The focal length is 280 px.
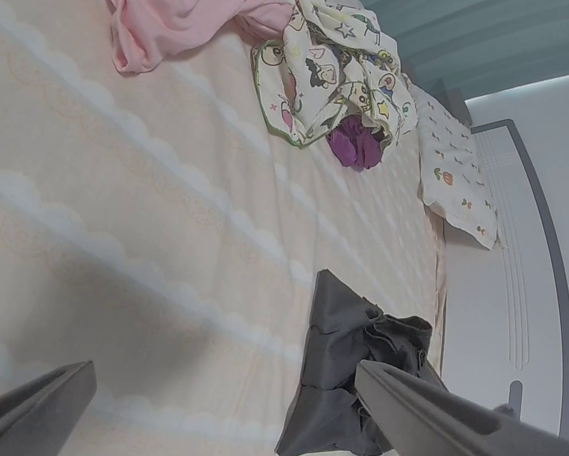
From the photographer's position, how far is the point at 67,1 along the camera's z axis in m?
0.124

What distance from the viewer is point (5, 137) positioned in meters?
0.096

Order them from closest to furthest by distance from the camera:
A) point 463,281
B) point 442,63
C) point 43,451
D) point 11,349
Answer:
point 43,451, point 11,349, point 463,281, point 442,63

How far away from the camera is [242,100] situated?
0.829 ft

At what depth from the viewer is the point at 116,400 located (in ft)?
0.415

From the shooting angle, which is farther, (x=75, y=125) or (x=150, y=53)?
(x=150, y=53)

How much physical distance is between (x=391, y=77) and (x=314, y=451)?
1.494 ft

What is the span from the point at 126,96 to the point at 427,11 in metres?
1.668

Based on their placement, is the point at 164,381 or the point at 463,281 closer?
the point at 164,381

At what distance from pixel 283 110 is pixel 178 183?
167 millimetres

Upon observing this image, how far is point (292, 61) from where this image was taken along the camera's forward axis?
27.8cm

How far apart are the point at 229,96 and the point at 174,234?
0.141m

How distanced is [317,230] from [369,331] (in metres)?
0.141

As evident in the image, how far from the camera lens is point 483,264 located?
37.65 inches

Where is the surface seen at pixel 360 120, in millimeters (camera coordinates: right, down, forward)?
(105, -142, 372)

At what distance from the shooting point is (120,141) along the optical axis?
154 millimetres

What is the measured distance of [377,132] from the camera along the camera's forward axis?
1.227 ft

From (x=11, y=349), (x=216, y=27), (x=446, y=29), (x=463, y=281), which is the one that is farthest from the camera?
(x=446, y=29)

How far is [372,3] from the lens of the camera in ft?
4.009

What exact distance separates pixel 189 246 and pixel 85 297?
7.8 centimetres

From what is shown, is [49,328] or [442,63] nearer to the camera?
[49,328]

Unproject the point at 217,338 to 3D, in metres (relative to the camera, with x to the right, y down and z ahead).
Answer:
(-0.046, 0.081, 0.194)

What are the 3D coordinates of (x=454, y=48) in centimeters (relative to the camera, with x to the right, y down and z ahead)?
(97.1, -95.5, 132.3)
